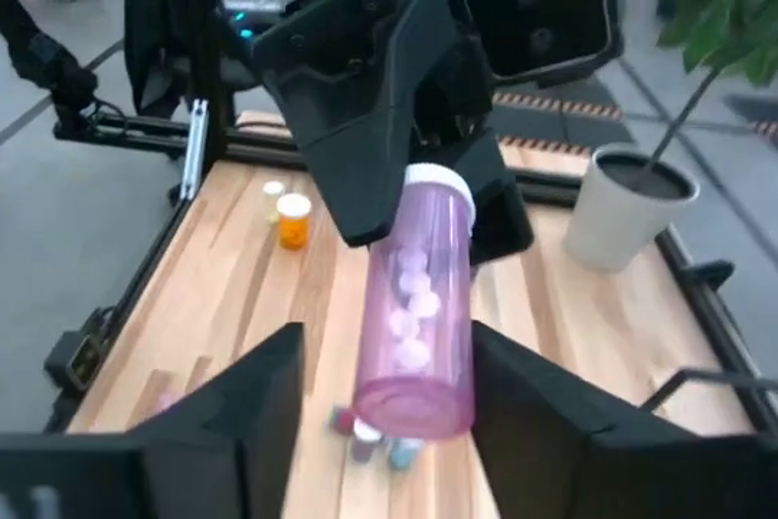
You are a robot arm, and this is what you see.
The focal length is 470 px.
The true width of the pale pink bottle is 2 centimetres.
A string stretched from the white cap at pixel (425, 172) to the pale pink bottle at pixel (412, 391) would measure 6 centimetres.
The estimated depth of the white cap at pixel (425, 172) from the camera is 12 centimetres.
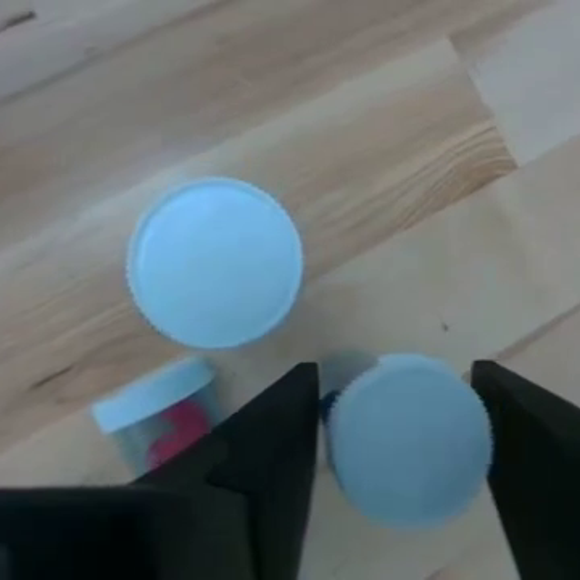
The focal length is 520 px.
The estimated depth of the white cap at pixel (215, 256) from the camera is 8 centimetres.
